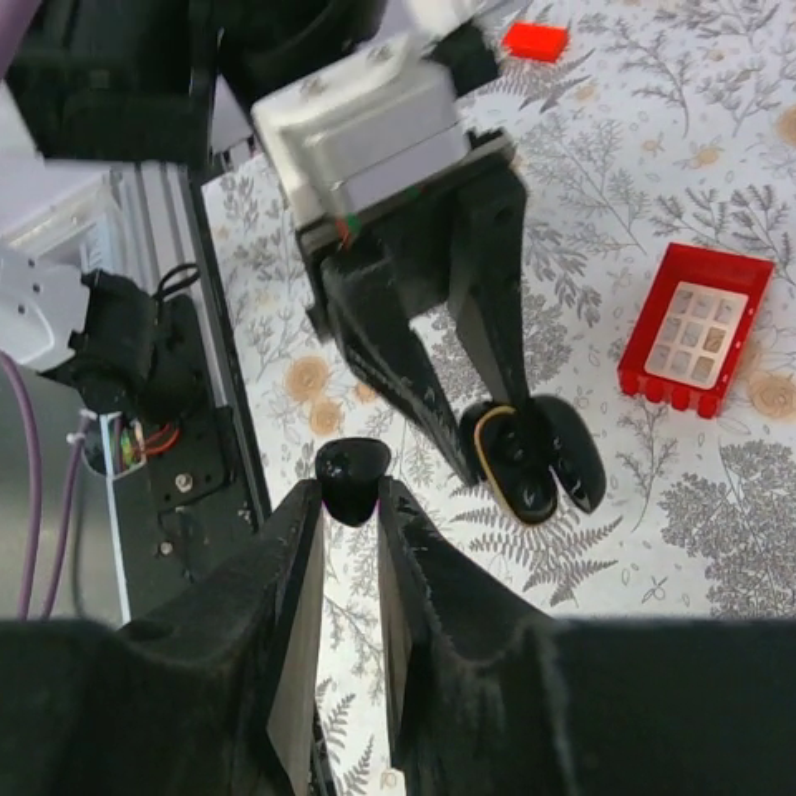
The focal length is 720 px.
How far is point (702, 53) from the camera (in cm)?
54.6
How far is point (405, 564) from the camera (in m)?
0.098
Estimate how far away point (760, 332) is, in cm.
45.7
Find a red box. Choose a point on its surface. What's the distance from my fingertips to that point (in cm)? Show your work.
Where the fingertips would meet: pixel (351, 494), depth: about 14.9 cm
Red box: pixel (677, 365), depth: about 46.8 cm
Ahead = object depth - fingertip depth = 46.8 - 14.9 = 31.9 cm
Right of the fingertips: about 21.2 cm
Down from the fingertips: about -4.5 cm
Total distance = sqrt(ahead^2 + right^2 + down^2) = sqrt(31.9^2 + 21.2^2 + (-4.5)^2) = 38.6 cm
